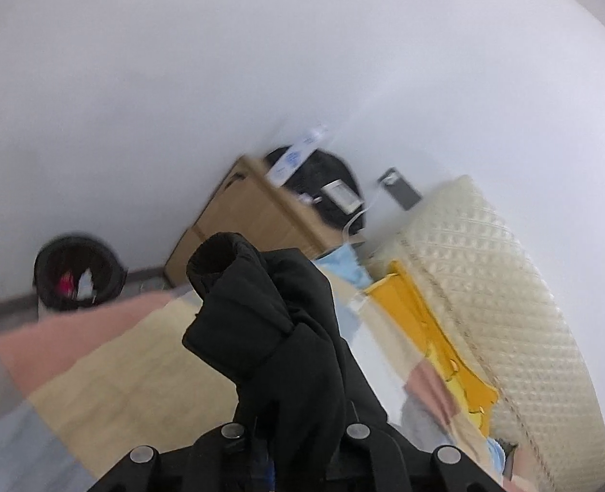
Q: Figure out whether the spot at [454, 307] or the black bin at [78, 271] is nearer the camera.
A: The black bin at [78, 271], by the look of it.
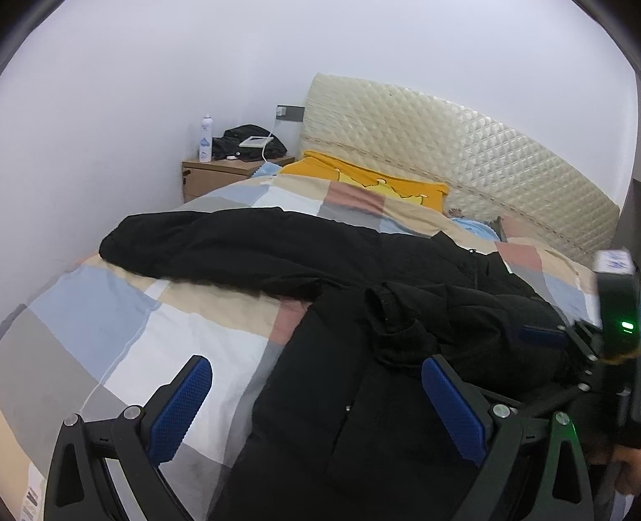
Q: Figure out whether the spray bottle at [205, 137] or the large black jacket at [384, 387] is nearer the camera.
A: The large black jacket, by the look of it.
